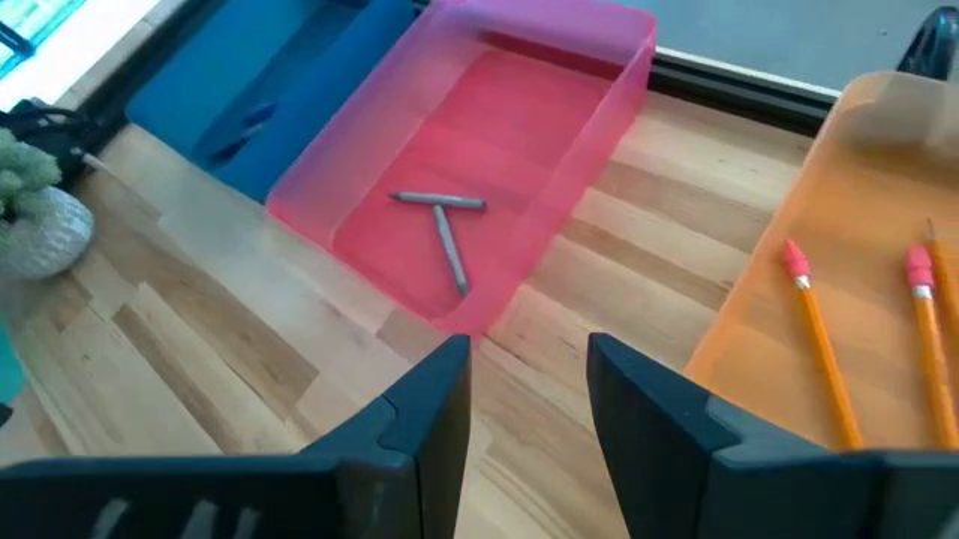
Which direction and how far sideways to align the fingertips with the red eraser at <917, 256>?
For the red eraser at <917, 256>: 23.1 centimetres right.
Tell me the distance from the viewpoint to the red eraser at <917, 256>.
Looks like 27.1 centimetres.
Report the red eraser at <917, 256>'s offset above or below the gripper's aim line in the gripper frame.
The gripper should go 3.2 centimetres down.
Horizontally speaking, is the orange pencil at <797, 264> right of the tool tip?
Yes
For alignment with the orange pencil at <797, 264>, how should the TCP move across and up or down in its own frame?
Go 17.2 centimetres right and 4.0 centimetres down.
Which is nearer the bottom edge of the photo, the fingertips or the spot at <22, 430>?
The spot at <22, 430> is nearer the bottom of the photo than the fingertips.
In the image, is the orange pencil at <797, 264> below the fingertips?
No.
